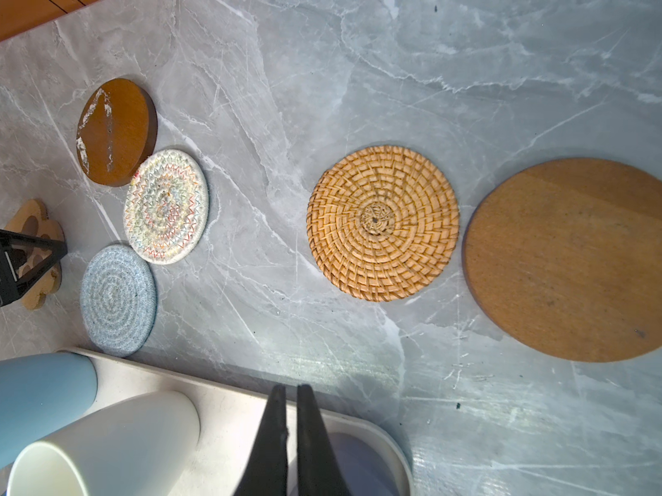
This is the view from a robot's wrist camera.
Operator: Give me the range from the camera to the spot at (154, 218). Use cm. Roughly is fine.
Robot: Looks like 26 centimetres.
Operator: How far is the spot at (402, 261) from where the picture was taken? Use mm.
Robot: About 206 millimetres.
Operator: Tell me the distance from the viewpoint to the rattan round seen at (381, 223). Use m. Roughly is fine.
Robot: Close to 0.21 metres.
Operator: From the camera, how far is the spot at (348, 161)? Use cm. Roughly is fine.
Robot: The spot at (348, 161) sits about 22 centimetres away.
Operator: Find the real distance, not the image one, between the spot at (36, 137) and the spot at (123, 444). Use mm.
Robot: 389 millimetres
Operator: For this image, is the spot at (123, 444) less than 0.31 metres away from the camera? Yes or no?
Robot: yes
